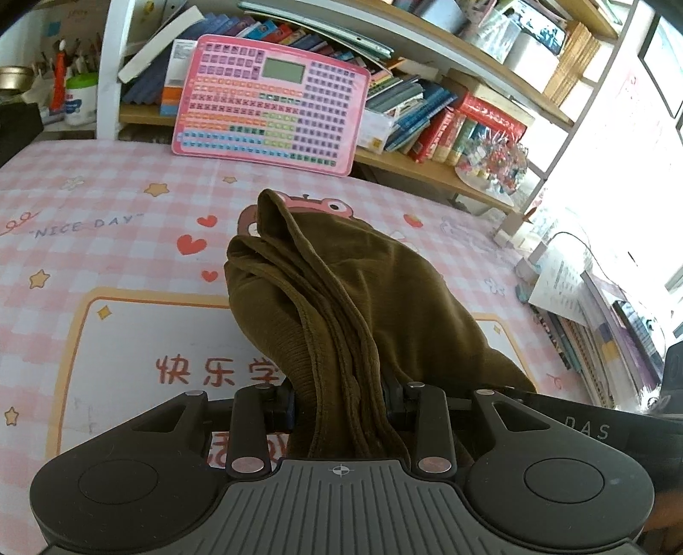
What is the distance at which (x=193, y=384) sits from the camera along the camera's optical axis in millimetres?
217

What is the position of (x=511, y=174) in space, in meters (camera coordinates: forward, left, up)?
(0.649, -0.405, 0.289)

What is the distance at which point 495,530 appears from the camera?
0.040 meters

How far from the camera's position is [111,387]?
186 mm

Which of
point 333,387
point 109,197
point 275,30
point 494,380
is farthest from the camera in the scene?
point 275,30

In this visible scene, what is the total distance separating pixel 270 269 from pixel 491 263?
49.3cm

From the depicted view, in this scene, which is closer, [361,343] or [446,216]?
[361,343]

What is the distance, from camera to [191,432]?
0.225ft

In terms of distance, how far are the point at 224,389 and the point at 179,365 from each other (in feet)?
0.133

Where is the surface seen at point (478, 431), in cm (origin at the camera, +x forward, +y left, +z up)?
(7.7, -3.8, -3.8)

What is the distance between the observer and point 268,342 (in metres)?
0.133

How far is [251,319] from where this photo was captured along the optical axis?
14.0 centimetres

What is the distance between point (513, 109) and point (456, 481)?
2.567 feet

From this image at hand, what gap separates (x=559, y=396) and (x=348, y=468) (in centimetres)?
43.3

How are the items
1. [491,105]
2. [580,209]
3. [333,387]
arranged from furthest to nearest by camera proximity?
[580,209], [491,105], [333,387]

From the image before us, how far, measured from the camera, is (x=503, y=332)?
0.402 meters

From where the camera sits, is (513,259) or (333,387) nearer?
(333,387)

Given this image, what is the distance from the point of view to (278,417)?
93mm

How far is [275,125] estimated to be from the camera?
46.2 cm

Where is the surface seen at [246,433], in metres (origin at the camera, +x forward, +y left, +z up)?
(0.071, 0.024, -0.034)

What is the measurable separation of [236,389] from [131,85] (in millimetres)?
586

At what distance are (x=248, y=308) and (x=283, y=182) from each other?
0.372m

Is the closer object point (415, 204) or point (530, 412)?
point (530, 412)
